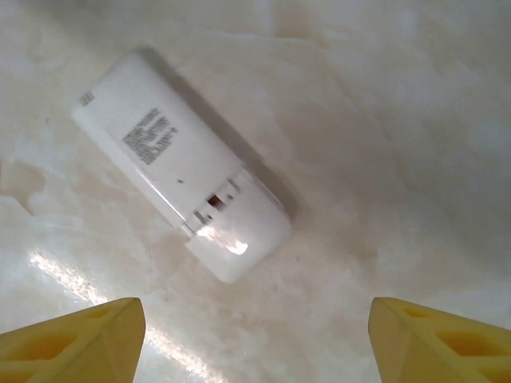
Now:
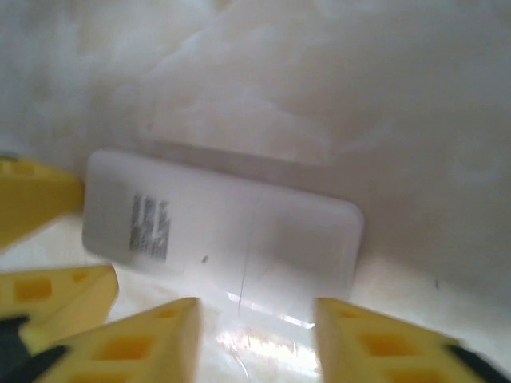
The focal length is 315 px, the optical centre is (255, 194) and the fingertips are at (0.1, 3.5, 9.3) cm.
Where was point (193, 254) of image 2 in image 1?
[174, 173]
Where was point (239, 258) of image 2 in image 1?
[204, 194]
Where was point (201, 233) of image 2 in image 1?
[189, 164]
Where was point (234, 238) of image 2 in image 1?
[209, 180]
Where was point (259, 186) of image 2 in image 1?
[239, 162]
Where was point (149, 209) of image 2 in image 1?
[159, 125]
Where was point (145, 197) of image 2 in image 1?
[162, 116]
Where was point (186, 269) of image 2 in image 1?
[162, 179]
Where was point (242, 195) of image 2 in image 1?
[228, 160]
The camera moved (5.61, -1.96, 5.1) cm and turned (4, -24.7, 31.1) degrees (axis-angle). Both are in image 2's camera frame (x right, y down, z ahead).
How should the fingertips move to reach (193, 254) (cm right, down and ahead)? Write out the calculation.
Match in image 1: (174, 173)
Lens distortion: small
With the camera's turn undone = (174, 173) rotated by (-4, 24.7, -31.1) degrees = (312, 202)
Shift in x = 312 - 193 = 119 px
Pixels from centre = 312 - 255 = 57 px
Depth = (focal length * move right - pixels from centre * move ahead) / shift = (315 * 5.61 - 57 * 5.1) / 119 = (1767.15 - 290.7) / 119 = 1476.45 / 119 = 12.4 cm
Right of the camera = (x - centre x) * depth / focal length = (193 - 255) * 12.4 / 315 = -2.4 cm
Down from the camera = (y - centre y) * depth / focal length = (254 - 194) * 12.4 / 315 = 2.4 cm
Offset = (right, down, depth) - fingertips = (-2.4, 2.4, 12.4) - (0.1, 3.5, 9.3) = (-2.5, -1.1, 3.1) cm
Would the fingertips close on that exact spot? no
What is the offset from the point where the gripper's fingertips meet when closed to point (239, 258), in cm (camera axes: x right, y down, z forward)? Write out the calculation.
Match in image 1: (204, 194)
Lens distortion: small
With the camera's turn undone = (204, 194) rotated by (-4, 24.7, -31.1) degrees = (349, 205)
Shift in x = 349 - 239 = 110 px
Pixels from centre = 349 - 255 = 94 px
Depth = (focal length * move right - pixels from centre * move ahead) / shift = (315 * 5.61 - 94 * 5.1) / 110 = (1767.15 - 479.4) / 110 = 1287.75 / 110 = 11.7 cm
Right of the camera = (x - centre x) * depth / focal length = (239 - 255) * 11.7 / 315 = -0.6 cm
Down from the camera = (y - centre y) * depth / focal length = (258 - 194) * 11.7 / 315 = 2.4 cm
Offset = (right, down, depth) - fingertips = (-0.6, 2.4, 11.7) - (0.1, 3.5, 9.3) = (-0.7, -1.1, 2.4) cm
Would the fingertips close on that exact spot? no
